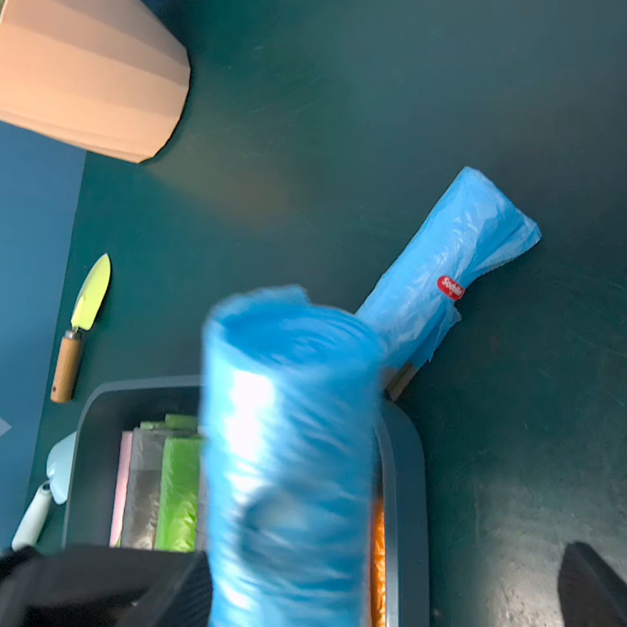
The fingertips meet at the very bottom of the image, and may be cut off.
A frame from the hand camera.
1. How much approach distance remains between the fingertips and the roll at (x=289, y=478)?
Approx. 2 cm.
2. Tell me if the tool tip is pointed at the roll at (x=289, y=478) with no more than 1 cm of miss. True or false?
False.
